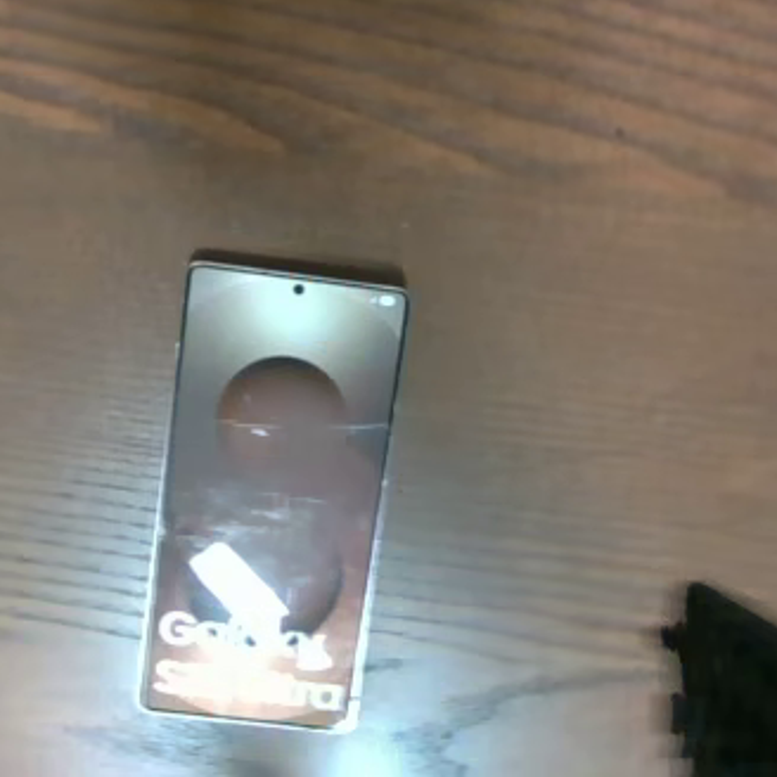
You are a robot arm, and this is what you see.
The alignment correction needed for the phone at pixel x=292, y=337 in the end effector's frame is 14 mm left and 40 mm down.
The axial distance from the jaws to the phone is 169 mm.
